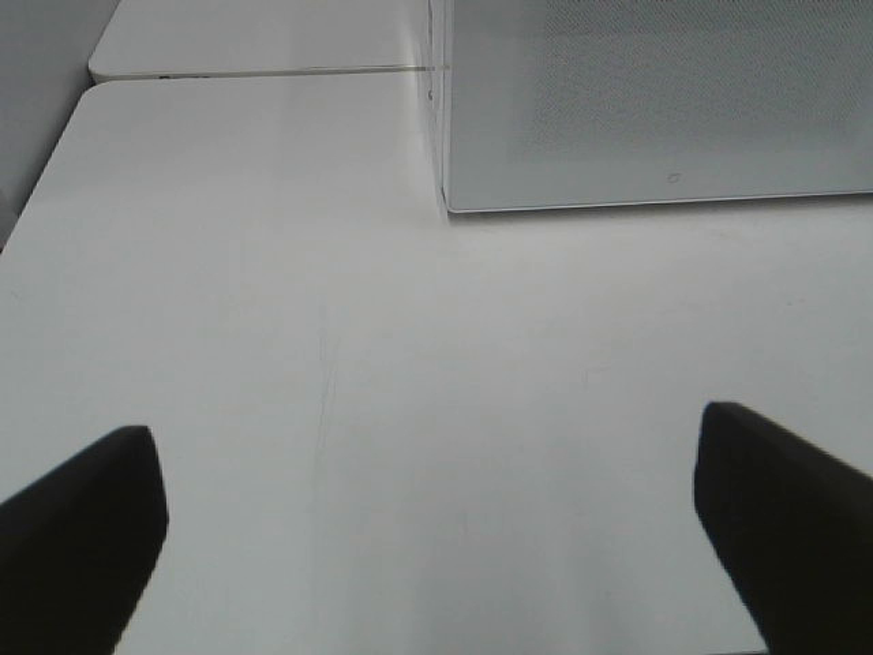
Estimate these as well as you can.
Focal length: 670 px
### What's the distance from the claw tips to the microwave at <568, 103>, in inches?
15.3 inches away.

